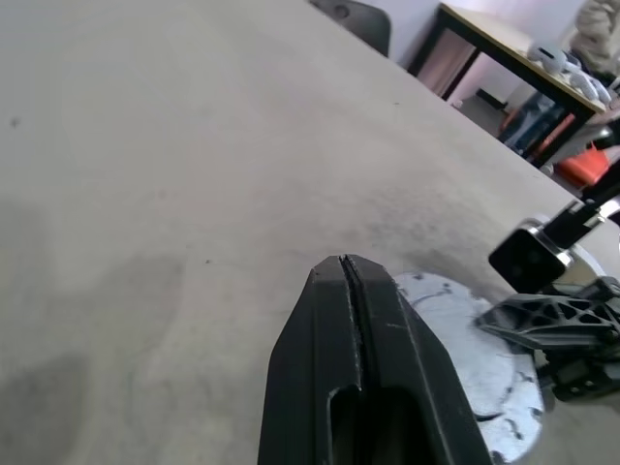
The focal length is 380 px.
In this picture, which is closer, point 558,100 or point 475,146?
point 475,146

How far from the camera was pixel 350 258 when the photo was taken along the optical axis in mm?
92

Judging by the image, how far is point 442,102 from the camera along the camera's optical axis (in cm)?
60.2

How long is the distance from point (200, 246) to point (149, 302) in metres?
0.043

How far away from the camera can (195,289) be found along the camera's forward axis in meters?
0.184

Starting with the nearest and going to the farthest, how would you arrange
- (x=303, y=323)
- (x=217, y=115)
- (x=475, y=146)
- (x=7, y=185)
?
(x=303, y=323) < (x=7, y=185) < (x=217, y=115) < (x=475, y=146)

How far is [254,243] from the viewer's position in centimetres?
22.1

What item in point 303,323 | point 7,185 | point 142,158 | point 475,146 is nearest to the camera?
point 303,323

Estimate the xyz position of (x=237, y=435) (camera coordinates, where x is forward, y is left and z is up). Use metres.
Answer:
(0.148, 0.029, -0.077)

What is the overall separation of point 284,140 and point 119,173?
0.137 metres

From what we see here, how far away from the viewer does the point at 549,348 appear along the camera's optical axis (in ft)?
0.616

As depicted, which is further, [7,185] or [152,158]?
[152,158]

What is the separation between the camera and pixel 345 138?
363 mm

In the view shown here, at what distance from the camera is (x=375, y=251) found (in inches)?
10.50

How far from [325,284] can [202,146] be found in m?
0.209

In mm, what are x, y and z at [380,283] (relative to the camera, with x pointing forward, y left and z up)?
(79, -14, -9)

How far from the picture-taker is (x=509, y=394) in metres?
0.176

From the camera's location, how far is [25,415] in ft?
0.409

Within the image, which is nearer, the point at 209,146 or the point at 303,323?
the point at 303,323

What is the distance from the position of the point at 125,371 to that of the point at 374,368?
0.122 metres

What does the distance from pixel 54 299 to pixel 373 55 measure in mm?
585

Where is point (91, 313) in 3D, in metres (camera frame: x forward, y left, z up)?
(0.155, 0.091, -0.031)

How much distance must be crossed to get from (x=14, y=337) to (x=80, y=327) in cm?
2.1
